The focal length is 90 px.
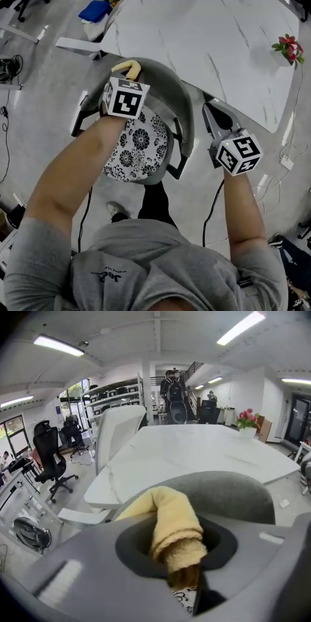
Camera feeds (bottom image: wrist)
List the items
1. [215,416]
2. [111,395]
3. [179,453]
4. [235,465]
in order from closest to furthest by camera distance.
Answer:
[235,465]
[179,453]
[215,416]
[111,395]

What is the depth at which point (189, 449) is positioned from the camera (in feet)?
0.89

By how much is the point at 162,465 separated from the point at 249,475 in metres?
0.20

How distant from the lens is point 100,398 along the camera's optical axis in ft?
7.52

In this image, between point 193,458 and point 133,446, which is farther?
point 133,446

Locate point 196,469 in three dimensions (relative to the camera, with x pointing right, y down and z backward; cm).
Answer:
(8.9, 0.6, -18.5)

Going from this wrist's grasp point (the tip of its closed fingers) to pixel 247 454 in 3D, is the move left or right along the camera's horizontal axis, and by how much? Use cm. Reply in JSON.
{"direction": "right", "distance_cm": 26.8}

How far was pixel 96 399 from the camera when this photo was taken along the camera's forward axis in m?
2.32

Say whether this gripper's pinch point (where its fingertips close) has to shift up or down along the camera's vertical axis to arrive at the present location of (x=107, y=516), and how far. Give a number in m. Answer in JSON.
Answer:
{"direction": "down", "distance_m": 0.136}

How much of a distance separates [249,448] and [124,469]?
0.44m

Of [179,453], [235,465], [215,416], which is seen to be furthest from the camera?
[215,416]

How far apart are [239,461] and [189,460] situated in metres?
0.14

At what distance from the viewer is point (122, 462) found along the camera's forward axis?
251 millimetres

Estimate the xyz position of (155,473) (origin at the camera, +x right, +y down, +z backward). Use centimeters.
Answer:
(-0.1, 1.5, -19.3)

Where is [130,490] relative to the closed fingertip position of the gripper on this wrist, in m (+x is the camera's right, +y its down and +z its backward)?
(-0.073, -0.009, -0.053)

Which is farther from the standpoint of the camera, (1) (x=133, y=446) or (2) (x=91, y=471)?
(2) (x=91, y=471)

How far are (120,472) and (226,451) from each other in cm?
31.3

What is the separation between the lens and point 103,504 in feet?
0.47

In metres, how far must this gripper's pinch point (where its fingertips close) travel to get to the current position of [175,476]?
0.08

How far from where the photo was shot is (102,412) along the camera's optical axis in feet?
8.47

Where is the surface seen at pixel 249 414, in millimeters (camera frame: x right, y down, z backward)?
(424, -243, -249)

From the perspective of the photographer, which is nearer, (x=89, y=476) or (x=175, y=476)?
(x=175, y=476)

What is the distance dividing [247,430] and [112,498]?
0.58 m

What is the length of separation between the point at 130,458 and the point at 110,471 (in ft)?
0.23

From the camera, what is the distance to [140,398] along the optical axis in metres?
2.20

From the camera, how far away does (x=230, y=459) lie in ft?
0.65

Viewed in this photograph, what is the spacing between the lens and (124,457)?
0.28 m
